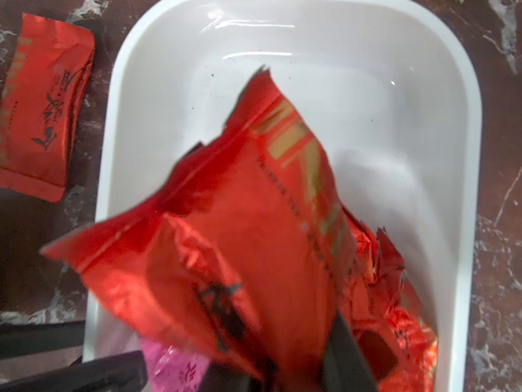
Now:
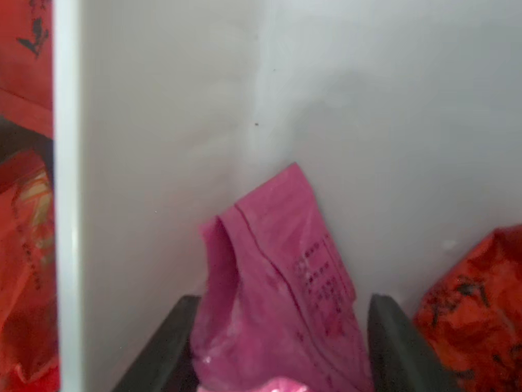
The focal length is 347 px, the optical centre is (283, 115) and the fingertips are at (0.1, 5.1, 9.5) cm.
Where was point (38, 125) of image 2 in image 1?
[38, 192]
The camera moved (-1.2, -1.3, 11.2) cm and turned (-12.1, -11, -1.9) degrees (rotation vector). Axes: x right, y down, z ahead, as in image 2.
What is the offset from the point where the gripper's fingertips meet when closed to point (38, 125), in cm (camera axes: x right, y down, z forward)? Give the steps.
In image 1: (38, 192)
Lens distortion: small
With the camera's turn undone = (38, 192) rotated by (12.1, 11, 1.9) degrees = (130, 107)
Parallax in x = 130 - 38 = 92 px
Pixels from centre = 130 - 283 = -153 px
Depth = (focal length * move right - pixels from centre * move ahead) / parallax = (347 * (-1.2) - (-153) * 11.2) / 92 = (-416.4 - (-1713.6)) / 92 = 1297.2 / 92 = 14.1 cm
Right of the camera = (x - centre x) * depth / focal length = (38 - 283) * 14.1 / 347 = -10.0 cm
Down from the camera = (y - centre y) * depth / focal length = (125 - 115) * 14.1 / 347 = 0.4 cm
Offset = (right, down, depth) - fingertips = (-10.0, 0.4, 14.1) - (0.1, 5.1, 9.5) = (-10.1, -4.7, 4.6) cm
Between the fingers? no
